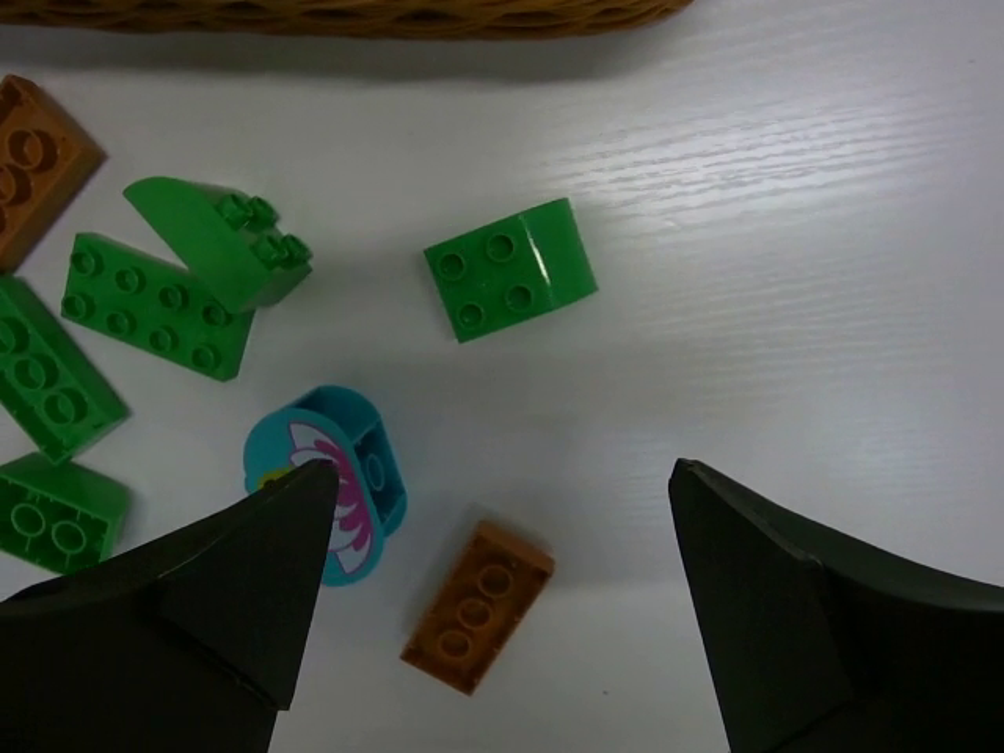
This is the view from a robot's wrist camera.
I'd like the real length of the green brick at column 127, row 294, please.

Looks like 0.07 metres.

how wide would u say the orange brick at column 499, row 573 is

My estimate is 0.03 metres.

